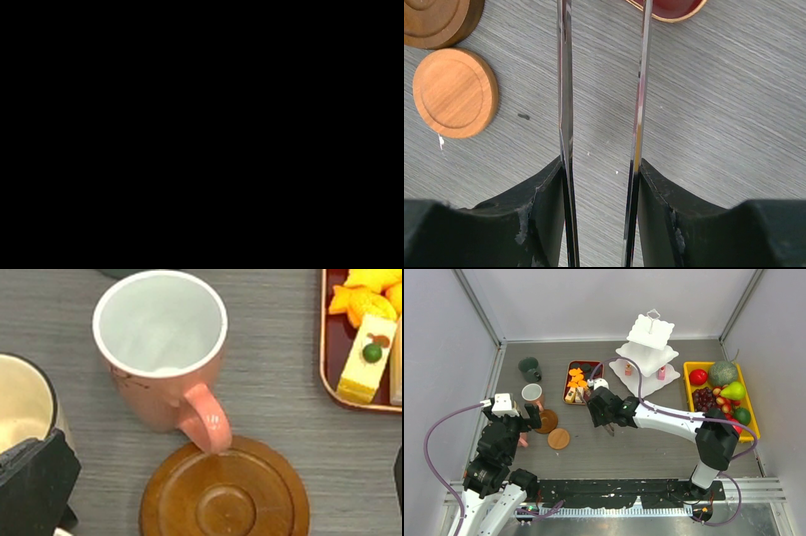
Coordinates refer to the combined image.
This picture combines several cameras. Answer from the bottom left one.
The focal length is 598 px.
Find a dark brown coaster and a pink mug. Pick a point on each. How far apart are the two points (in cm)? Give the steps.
Dark brown coaster: pixel (225, 515), depth ≈ 38.9 cm
Pink mug: pixel (164, 359), depth ≈ 43.7 cm
Difference in the image plane ≈ 11.4 cm
Depth difference = 43.7 − 38.9 = 4.8 cm
Total distance = √(difference in the image plane² + depth difference²) = √(11.4² + 4.8²) = 12.4 cm
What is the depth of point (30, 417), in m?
0.41
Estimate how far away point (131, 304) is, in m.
0.39
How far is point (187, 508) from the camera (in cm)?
38.8
